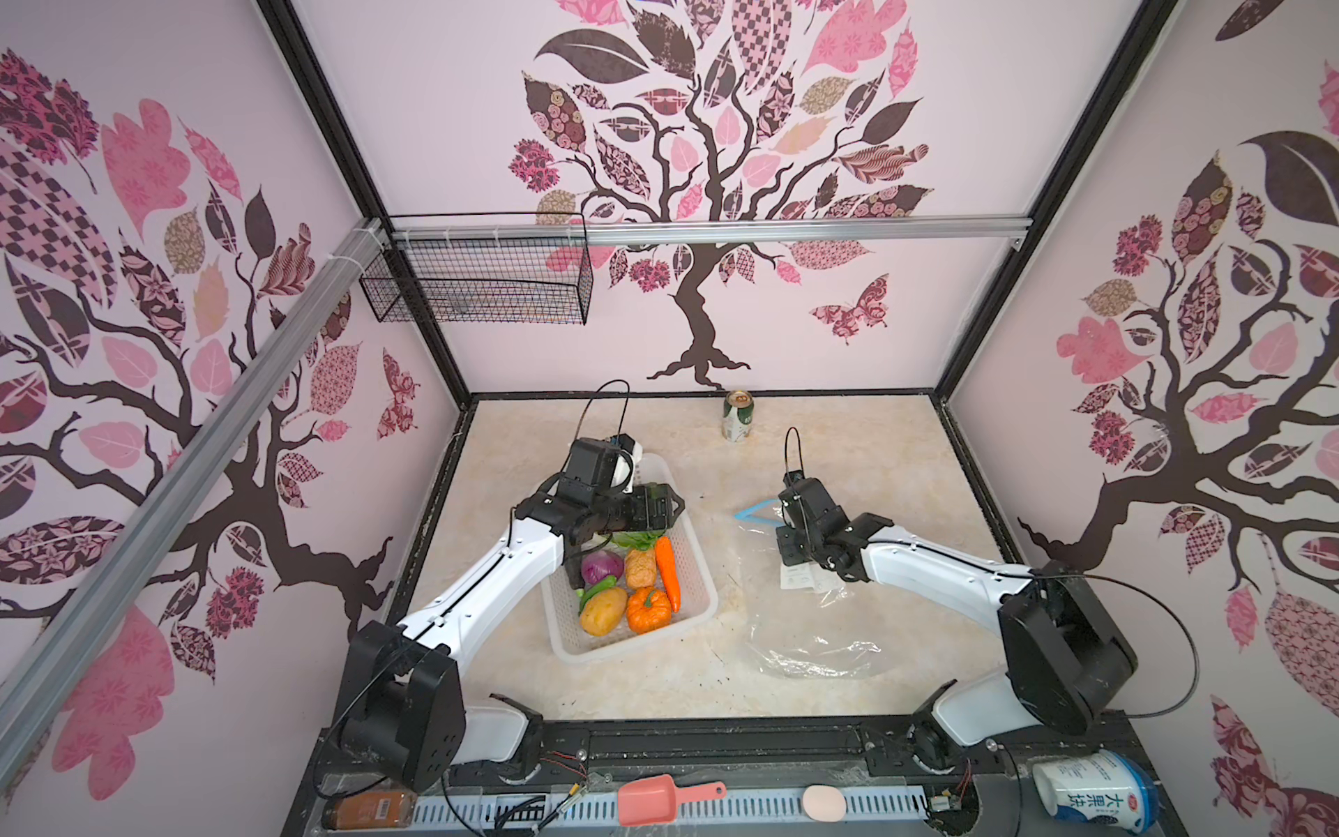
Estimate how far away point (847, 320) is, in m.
1.145
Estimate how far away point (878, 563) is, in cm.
60.9
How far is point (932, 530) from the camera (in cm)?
100.9
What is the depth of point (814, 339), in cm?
117.7
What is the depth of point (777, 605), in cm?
88.9
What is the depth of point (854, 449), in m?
1.128
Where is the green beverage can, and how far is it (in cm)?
(737, 415), 106.7 cm
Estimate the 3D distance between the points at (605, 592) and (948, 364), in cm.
95.4
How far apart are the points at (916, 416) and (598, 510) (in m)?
0.860
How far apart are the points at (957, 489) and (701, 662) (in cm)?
64.8
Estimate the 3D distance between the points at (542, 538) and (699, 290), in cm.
69.7
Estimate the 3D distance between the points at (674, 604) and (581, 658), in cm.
19.3
